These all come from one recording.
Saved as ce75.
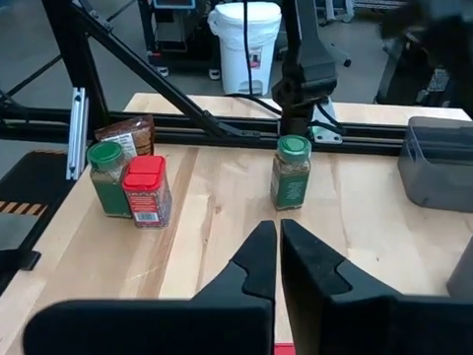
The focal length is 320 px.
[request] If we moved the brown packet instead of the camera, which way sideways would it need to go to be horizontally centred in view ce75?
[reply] right
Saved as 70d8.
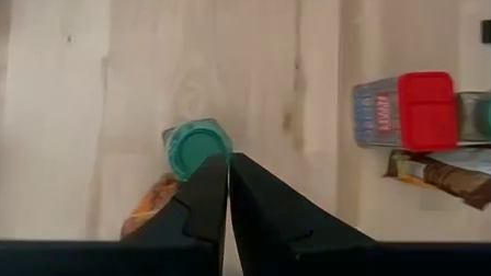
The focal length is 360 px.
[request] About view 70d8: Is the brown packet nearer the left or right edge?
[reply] right
